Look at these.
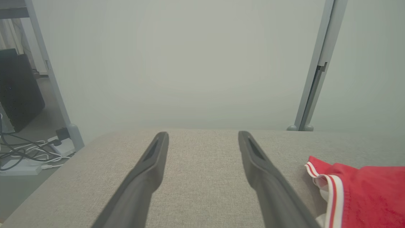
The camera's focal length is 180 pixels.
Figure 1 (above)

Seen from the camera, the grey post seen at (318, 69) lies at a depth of 65.6cm.
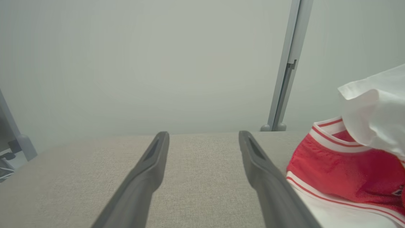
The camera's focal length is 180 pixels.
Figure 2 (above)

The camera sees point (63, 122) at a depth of 63.7cm.
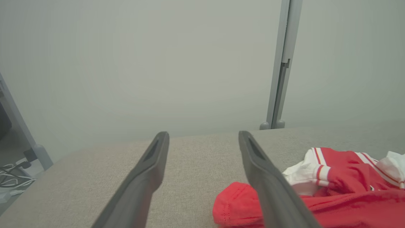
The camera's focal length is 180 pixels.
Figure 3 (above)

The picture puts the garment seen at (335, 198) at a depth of 18.2cm.
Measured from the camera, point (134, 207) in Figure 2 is 6.1cm away.
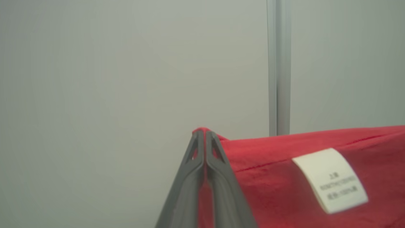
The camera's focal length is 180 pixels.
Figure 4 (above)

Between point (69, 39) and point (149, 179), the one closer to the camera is point (69, 39).
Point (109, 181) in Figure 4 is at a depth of 40.2cm.
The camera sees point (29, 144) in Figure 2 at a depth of 65.9cm.
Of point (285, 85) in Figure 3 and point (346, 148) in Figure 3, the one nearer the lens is point (346, 148) in Figure 3.
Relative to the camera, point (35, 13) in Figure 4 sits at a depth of 33.0cm.
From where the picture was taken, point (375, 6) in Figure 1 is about 55.5cm away.
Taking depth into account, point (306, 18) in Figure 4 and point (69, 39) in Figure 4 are 56.4cm apart.
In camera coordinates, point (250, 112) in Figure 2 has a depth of 70.0cm.
